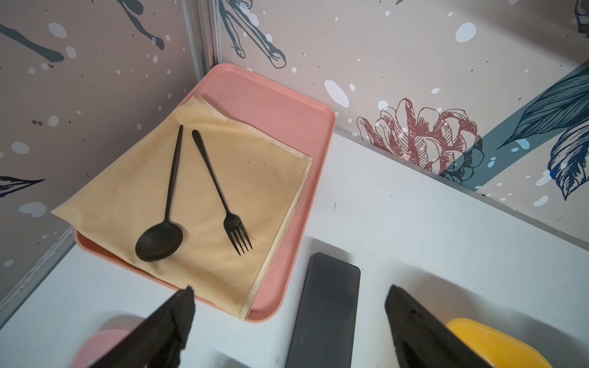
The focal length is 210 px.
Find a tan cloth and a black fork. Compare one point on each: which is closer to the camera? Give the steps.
Tan cloth: at (260, 170), depth ≈ 33.9 cm
Black fork: at (232, 224), depth ≈ 28.9 cm
Depths: 28.9 < 33.9
Closer: black fork
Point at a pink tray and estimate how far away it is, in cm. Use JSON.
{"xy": [295, 119], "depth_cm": 41.3}
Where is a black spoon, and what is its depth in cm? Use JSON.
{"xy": [160, 240], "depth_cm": 25.3}
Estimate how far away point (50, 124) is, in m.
0.231
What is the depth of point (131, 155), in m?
0.284
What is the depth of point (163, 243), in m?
0.253
